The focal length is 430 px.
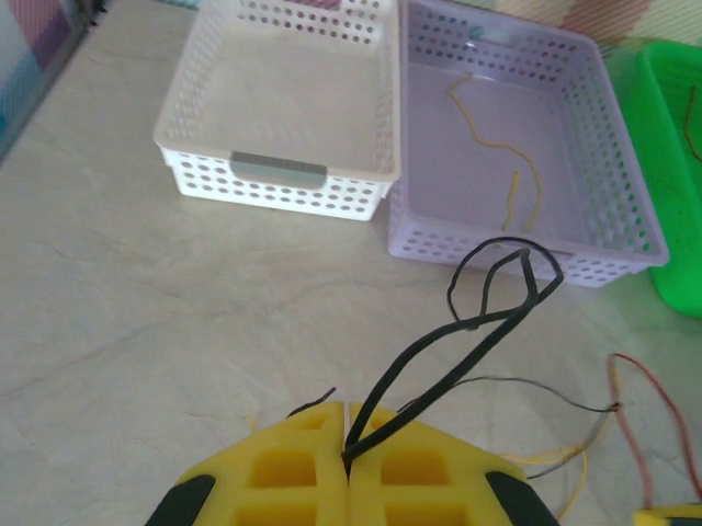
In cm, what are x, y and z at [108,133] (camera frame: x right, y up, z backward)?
(-24.4, 13.5, -44.0)

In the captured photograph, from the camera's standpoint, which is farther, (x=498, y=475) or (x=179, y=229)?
(x=179, y=229)

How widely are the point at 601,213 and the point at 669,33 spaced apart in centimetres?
27.4

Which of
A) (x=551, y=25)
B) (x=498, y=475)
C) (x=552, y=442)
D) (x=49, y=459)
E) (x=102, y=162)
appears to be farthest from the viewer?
(x=551, y=25)

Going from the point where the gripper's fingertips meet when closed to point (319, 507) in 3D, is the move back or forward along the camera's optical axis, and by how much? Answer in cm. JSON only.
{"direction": "back", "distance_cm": 3.6}

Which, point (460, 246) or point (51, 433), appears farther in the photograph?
point (460, 246)

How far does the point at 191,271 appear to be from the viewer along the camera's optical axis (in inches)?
15.18

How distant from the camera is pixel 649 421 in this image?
397 mm

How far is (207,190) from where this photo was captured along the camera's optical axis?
1.333 feet

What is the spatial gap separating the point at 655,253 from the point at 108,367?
1.590ft

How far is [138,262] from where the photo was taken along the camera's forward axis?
0.381m

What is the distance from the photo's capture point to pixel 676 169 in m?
0.431

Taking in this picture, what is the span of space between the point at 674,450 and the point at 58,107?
0.686 meters

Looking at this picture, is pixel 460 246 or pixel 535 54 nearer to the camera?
pixel 460 246

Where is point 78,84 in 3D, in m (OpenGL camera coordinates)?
(-0.290, 0.195, -0.464)

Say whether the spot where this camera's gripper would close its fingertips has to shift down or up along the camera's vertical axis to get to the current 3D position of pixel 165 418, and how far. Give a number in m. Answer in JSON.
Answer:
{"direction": "down", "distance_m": 0.082}

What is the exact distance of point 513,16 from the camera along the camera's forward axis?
1.763 ft

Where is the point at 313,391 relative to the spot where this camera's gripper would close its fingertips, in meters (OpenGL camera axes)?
(-0.027, -0.070, -0.263)

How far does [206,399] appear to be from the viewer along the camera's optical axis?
13.29 inches

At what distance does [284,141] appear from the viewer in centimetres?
47.3

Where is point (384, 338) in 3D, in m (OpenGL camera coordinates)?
(0.036, -0.066, -0.389)

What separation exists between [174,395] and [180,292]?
8.8cm

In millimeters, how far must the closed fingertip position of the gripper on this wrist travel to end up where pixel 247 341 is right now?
287

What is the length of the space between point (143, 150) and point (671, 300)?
575 mm

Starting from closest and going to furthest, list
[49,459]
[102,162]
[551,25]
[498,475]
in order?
1. [498,475]
2. [49,459]
3. [102,162]
4. [551,25]

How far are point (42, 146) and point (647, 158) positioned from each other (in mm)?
638

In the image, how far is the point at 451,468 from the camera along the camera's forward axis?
0.215ft
